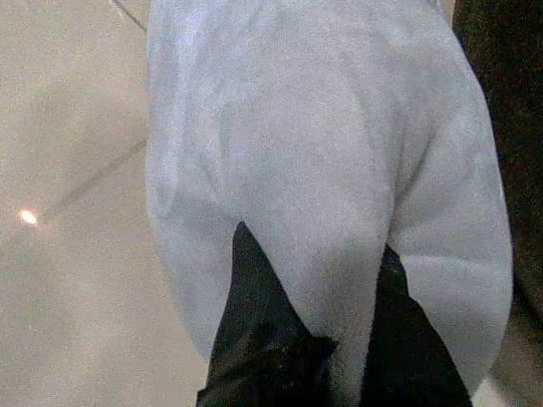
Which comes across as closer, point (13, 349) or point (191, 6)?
point (191, 6)

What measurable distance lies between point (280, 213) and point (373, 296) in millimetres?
19

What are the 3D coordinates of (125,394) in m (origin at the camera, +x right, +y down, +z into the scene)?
(-0.161, 0.212, 0.453)

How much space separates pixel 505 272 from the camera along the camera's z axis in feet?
0.332

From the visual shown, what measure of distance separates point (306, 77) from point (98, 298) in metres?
0.497

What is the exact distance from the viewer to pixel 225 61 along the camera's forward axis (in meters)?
0.094

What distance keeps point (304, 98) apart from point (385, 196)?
22 mm

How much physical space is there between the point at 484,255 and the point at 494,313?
0.57 inches

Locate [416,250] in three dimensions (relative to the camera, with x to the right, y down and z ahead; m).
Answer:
(0.031, 0.010, 0.087)

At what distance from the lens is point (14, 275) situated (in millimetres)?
531

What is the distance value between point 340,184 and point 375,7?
0.054 metres

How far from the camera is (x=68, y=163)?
585mm

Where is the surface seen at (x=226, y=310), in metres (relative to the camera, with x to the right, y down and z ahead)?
(-0.008, 0.018, 0.069)

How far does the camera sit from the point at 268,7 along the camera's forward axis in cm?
9.4

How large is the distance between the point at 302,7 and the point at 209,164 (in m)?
0.041

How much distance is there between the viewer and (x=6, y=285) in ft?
1.731

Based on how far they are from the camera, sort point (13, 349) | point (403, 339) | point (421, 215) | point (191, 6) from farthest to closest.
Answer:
point (13, 349)
point (191, 6)
point (421, 215)
point (403, 339)

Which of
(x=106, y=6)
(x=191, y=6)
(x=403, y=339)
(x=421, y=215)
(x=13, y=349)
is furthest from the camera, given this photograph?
(x=106, y=6)

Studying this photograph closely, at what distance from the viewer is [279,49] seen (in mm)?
83

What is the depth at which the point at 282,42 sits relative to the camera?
0.084m

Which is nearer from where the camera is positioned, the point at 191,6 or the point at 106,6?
the point at 191,6

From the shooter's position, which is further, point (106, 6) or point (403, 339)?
point (106, 6)

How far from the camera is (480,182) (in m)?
0.097
